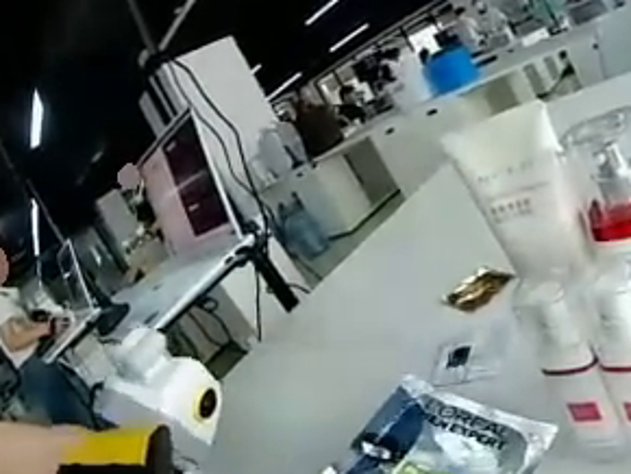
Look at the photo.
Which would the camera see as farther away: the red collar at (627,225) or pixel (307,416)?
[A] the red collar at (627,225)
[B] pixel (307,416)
[B]
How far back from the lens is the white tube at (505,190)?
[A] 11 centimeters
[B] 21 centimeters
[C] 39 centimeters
[B]
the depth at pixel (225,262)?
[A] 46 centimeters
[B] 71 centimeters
[B]
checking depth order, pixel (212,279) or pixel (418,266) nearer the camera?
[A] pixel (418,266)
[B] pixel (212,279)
[A]
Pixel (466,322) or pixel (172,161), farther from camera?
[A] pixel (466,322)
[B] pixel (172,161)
[B]
